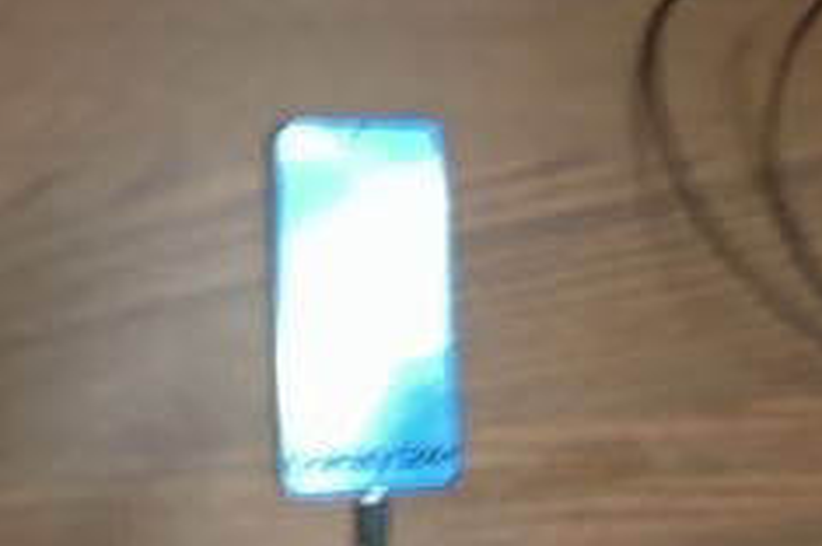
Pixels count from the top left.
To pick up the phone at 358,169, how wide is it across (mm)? 78 millimetres.
